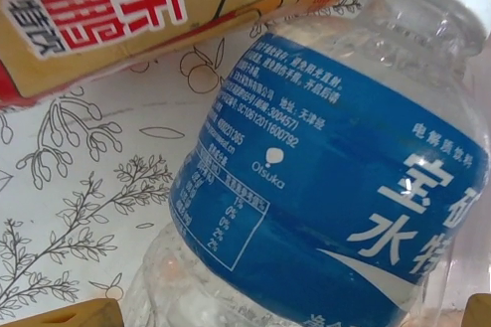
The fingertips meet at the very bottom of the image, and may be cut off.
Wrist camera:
What horizontal-and-vertical displacement aligns the gripper with the yellow-and-red labelled bottle at column 120, row 2?
[A] 3.1 centimetres to the left, 6.9 centimetres up [B] 3.1 centimetres to the right, 6.9 centimetres down [C] 3.1 centimetres to the right, 6.9 centimetres up [D] 3.1 centimetres to the left, 6.9 centimetres down
[A]
